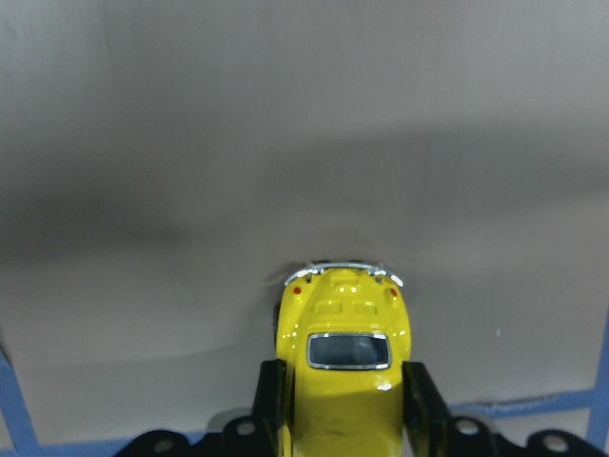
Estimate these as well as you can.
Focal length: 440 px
Which object has the greater depth, the yellow beetle car near <342, 367> or the spot at pixel <461, 207>? I'd go with the spot at pixel <461, 207>.
How far is the spot at pixel <553, 328> from where the picture was taken? Roughly is fine. Looks like 18 centimetres.
Along the viewing direction, how far away is the spot at pixel <309, 349>? Roughly is fine. It's about 14 centimetres away.
Using depth, how far is the yellow beetle car near <342, 367> from the spot at pixel <164, 85>? Roughly is fine. I get 10 centimetres.
Checking: how far is the spot at pixel <433, 50> from my camera right now? Roughly is fine. 14 centimetres.
the depth at the spot at pixel <515, 140>? Roughly is fine. I'd estimate 15 centimetres.
